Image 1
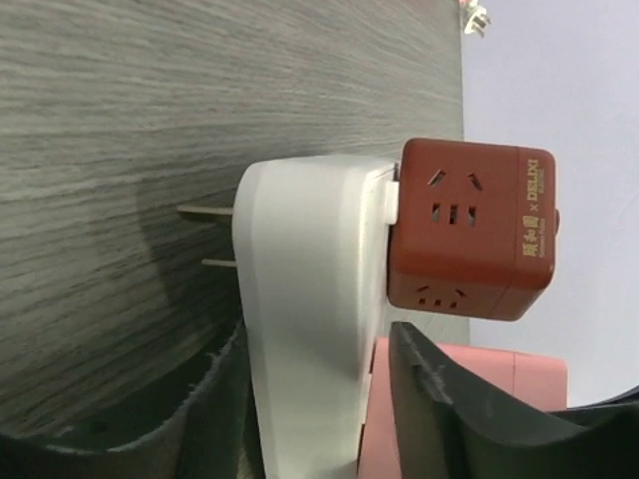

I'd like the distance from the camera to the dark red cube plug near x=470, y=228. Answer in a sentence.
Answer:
It's roughly 18 centimetres from the lens.
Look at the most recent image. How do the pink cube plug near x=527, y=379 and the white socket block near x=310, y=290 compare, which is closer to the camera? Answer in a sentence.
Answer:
The white socket block is in front.
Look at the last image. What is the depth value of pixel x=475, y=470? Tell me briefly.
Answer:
7 centimetres or so.
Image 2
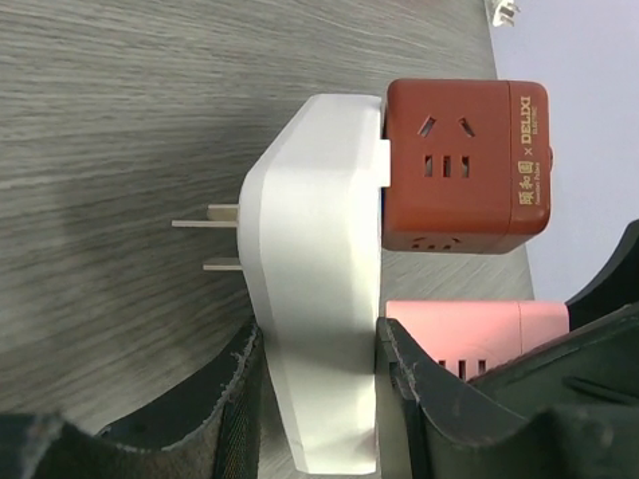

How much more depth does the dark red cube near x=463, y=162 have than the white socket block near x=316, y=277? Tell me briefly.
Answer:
Around 4 centimetres, I think.
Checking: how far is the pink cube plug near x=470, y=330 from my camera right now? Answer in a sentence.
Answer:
It's about 19 centimetres away.
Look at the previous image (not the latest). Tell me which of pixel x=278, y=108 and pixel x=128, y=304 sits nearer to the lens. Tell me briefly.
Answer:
Pixel x=128, y=304, I think.
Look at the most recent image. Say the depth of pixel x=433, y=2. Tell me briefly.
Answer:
44 centimetres from the camera.
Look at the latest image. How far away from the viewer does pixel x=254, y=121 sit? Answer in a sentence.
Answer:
Pixel x=254, y=121 sits about 23 centimetres away.
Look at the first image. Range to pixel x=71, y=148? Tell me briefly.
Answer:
Roughly 11 centimetres.
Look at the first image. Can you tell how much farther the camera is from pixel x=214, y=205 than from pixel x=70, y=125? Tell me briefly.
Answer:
Something like 5 centimetres.
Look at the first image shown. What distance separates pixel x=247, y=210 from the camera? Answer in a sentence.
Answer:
Its depth is about 12 centimetres.
